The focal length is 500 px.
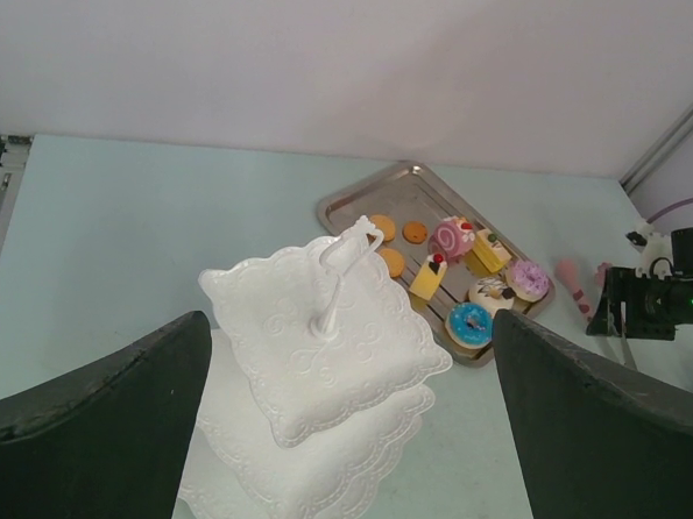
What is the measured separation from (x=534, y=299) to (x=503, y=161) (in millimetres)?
317

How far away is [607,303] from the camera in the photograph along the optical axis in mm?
713

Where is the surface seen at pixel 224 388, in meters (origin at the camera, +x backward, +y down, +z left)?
(-0.455, 0.117, 0.111)

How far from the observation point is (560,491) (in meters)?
0.101

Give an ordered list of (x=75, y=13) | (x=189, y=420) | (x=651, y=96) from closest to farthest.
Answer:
1. (x=189, y=420)
2. (x=75, y=13)
3. (x=651, y=96)

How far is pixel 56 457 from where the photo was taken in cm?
7.2

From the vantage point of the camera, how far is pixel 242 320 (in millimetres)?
368

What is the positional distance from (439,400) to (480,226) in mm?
339

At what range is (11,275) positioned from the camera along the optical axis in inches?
24.39

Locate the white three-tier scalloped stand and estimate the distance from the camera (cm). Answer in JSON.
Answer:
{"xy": [323, 352], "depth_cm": 37.3}

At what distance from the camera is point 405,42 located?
28.95 inches

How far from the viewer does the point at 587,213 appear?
96.9 centimetres

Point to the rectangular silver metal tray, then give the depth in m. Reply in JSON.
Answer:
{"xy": [402, 192], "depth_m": 0.876}

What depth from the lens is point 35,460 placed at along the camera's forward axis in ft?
0.220

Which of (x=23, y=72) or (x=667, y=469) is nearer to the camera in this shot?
(x=667, y=469)

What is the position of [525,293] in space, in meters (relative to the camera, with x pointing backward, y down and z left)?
(-0.778, 0.054, -0.281)

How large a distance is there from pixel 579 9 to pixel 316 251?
614 mm

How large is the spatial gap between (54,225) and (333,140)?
446 mm

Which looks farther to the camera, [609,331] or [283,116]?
[283,116]
